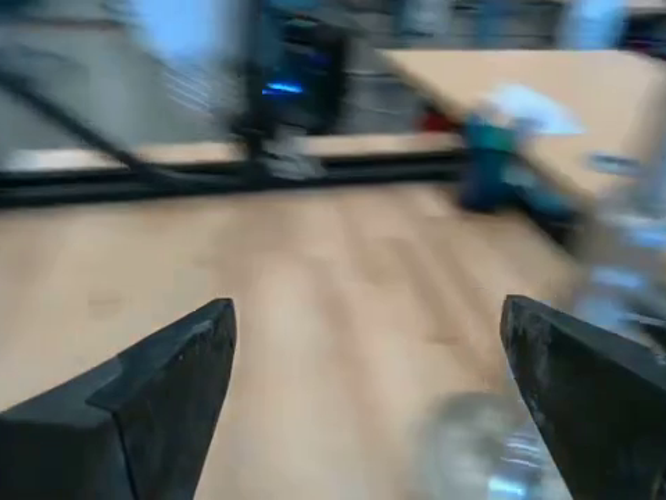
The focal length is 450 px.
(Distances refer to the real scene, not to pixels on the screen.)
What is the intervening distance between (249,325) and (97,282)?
0.612 feet

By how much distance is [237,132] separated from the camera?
60.3 centimetres

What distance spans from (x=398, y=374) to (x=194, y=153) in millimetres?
496

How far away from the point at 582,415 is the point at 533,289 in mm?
478

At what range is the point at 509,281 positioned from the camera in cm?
53.1

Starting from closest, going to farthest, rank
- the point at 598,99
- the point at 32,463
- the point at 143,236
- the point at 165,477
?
the point at 32,463
the point at 165,477
the point at 143,236
the point at 598,99

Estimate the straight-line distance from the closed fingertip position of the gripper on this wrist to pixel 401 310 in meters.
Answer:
0.380

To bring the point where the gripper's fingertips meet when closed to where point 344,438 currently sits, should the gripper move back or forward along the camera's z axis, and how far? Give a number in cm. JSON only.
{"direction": "forward", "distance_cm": 25.1}

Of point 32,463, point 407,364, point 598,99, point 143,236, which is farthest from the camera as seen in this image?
point 598,99

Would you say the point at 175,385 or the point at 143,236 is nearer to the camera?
the point at 175,385

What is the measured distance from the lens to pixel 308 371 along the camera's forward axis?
41.2 cm

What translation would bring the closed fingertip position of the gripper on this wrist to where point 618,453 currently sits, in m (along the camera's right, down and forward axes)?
(0.036, 0.014, -0.037)

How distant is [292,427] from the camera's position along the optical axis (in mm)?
366

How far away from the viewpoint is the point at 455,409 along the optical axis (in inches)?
15.23

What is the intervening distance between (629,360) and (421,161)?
2.283 ft

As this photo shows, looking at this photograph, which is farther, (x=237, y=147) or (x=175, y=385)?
(x=237, y=147)

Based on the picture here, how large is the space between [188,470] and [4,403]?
0.394 metres

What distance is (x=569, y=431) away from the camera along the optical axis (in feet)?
0.274

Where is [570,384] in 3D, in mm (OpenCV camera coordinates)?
(44, 25, 82)

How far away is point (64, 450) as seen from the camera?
0.047 m

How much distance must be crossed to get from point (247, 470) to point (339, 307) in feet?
0.629

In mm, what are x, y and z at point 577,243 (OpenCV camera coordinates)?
(314, -8, 574)

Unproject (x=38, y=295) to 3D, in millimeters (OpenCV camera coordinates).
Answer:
(-317, 48, 476)

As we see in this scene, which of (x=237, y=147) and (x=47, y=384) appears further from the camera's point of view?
(x=237, y=147)

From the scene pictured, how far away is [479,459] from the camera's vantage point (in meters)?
0.350

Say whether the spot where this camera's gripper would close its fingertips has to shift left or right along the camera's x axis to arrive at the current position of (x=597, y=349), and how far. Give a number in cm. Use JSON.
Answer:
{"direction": "right", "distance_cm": 3.6}

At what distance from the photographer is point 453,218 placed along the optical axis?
2.085ft
